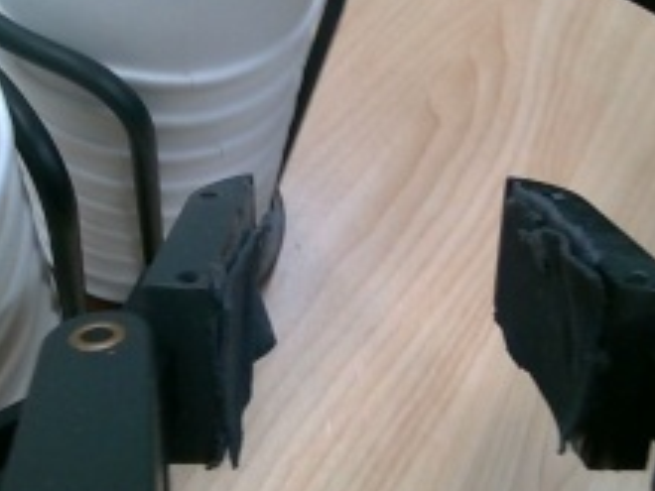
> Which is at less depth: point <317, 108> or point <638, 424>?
point <638, 424>
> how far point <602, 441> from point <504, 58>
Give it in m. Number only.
0.33
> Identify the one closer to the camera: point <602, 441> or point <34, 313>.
point <602, 441>
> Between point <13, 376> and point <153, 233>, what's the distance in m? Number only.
0.07
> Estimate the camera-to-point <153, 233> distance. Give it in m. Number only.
0.18
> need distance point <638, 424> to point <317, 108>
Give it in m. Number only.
0.26
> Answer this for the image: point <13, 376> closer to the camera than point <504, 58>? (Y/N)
Y
